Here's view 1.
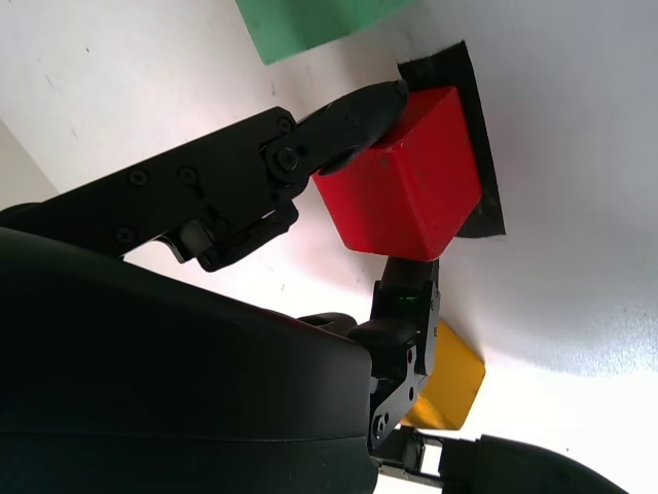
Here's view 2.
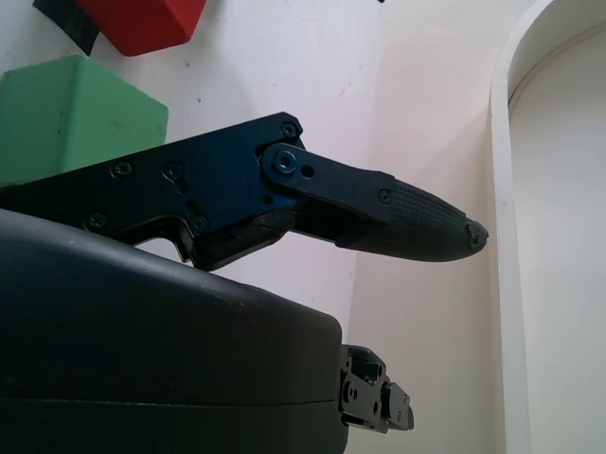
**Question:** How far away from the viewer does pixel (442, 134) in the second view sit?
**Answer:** 95.5 cm.

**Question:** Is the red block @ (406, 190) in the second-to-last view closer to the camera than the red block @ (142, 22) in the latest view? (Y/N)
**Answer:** Y.

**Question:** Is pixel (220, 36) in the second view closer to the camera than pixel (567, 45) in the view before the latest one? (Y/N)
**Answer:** N.

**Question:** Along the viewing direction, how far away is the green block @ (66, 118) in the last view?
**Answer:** 13.2 cm.

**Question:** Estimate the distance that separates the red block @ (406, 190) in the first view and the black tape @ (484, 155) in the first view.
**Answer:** 6.1 cm.

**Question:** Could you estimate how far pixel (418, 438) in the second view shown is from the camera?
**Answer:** 67.7 cm.

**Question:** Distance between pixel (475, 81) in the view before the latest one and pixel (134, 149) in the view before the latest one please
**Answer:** 29.9 cm.

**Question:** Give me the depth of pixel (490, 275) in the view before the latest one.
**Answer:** 20.5 cm.

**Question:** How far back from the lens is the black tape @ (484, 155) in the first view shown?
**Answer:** 16.8 cm.

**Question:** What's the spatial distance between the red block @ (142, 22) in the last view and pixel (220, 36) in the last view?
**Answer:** 12.2 cm.

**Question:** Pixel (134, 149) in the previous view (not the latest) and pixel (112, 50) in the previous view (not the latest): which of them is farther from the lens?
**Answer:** Pixel (134, 149) in the previous view (not the latest).

